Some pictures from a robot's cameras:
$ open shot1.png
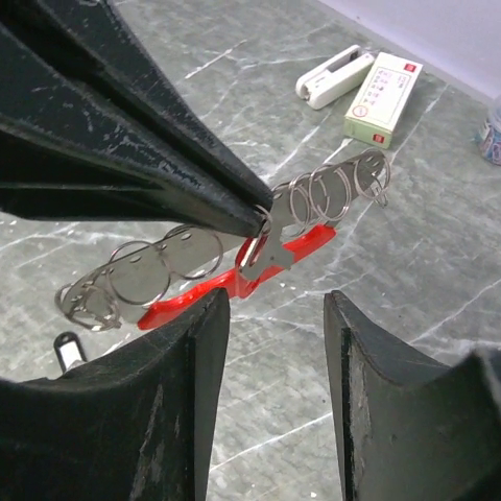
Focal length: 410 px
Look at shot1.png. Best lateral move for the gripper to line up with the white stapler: right.
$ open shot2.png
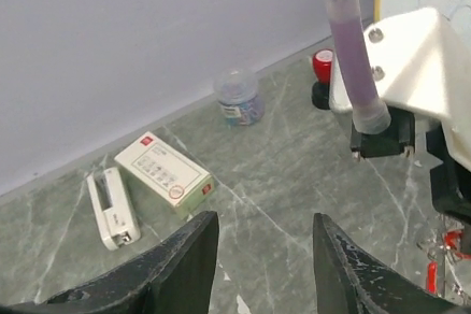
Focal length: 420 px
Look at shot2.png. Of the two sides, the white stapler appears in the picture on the left.
